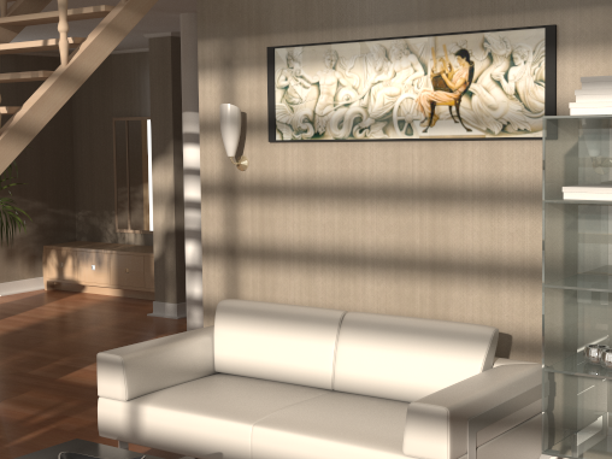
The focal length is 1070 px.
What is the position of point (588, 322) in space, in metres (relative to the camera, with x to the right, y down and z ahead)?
(1.13, 0.37, 4.36)

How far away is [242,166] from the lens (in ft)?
18.4

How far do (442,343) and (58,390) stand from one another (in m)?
2.90

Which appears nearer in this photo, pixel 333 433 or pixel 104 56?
pixel 333 433

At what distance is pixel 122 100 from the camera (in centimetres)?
1065

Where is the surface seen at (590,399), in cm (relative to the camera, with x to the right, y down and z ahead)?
(114, 68, 439)

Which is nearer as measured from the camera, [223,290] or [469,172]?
[469,172]

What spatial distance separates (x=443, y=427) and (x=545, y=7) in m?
1.92

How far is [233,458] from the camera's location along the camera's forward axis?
439 cm

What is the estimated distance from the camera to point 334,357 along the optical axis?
483 cm

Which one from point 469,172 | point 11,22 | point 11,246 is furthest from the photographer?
point 11,246

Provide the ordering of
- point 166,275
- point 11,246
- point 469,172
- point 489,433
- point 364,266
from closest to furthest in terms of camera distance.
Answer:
point 489,433 → point 469,172 → point 364,266 → point 166,275 → point 11,246

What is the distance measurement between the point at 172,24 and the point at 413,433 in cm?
508

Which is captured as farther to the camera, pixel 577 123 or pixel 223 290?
pixel 223 290

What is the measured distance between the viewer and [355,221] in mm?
5275

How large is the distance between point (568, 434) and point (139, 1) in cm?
291

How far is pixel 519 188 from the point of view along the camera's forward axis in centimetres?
478

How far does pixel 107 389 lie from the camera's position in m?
4.77

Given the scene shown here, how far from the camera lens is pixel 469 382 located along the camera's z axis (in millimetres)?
4182

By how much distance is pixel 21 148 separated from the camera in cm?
477

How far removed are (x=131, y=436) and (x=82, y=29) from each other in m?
4.57

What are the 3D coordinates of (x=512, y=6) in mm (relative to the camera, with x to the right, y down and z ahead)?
(903, -978, 4726)

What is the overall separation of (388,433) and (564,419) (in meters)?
0.72
